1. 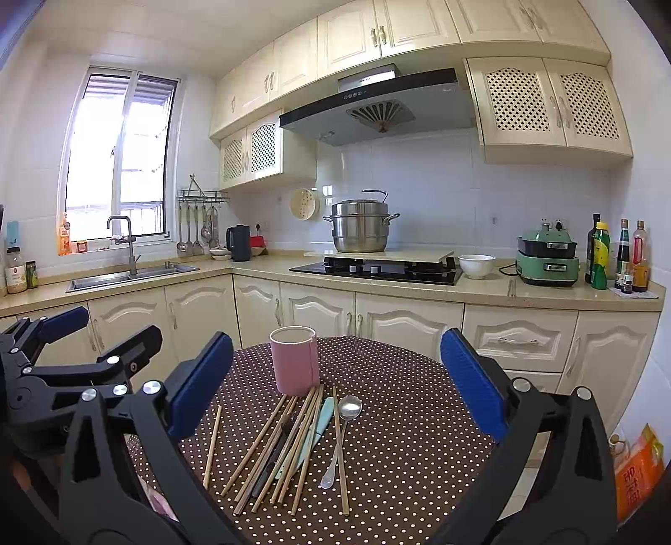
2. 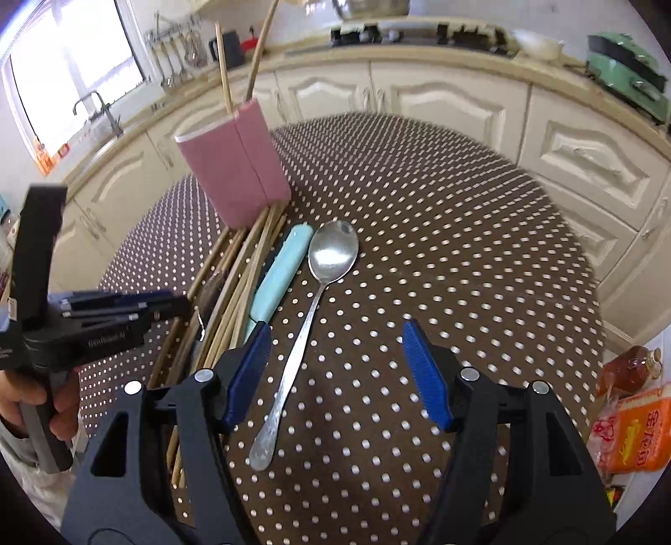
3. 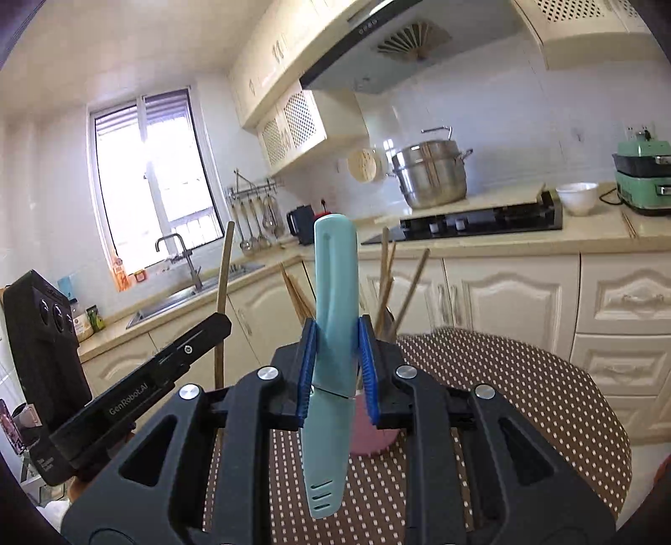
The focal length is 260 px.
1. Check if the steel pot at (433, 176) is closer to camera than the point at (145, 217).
yes
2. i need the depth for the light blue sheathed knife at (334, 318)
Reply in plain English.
About 11 cm from the camera.
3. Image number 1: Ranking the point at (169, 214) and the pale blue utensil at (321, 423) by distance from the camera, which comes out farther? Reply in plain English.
The point at (169, 214) sits farther back.
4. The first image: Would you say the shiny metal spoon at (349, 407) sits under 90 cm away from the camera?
yes
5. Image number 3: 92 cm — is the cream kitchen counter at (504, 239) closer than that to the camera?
yes
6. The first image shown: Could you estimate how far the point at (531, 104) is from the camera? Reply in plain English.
69 cm.
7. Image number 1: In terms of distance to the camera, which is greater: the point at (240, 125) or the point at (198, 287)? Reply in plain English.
Looks like the point at (240, 125).
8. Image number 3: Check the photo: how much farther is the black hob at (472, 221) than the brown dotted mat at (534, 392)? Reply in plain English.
The black hob at (472, 221) is farther by 55 cm.
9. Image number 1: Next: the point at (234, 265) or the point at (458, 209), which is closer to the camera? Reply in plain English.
That's the point at (458, 209).
